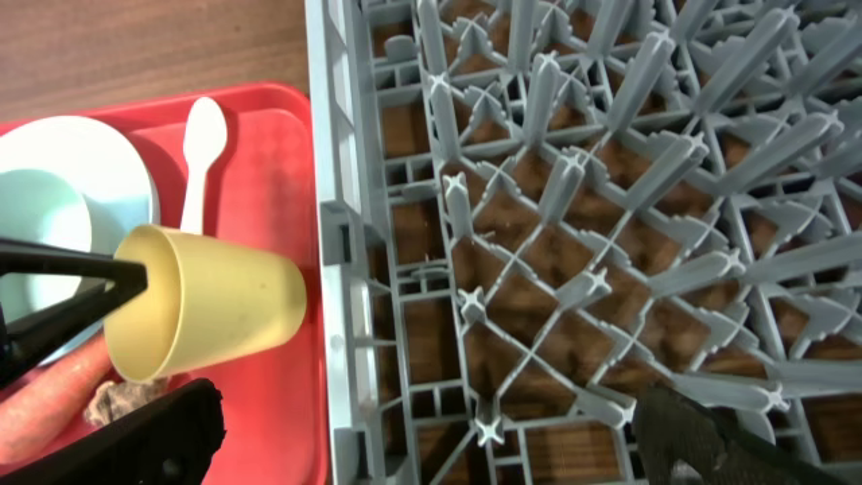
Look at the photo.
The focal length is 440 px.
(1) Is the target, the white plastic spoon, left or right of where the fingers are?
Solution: Left.
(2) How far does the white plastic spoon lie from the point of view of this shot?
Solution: ~12.4 in.
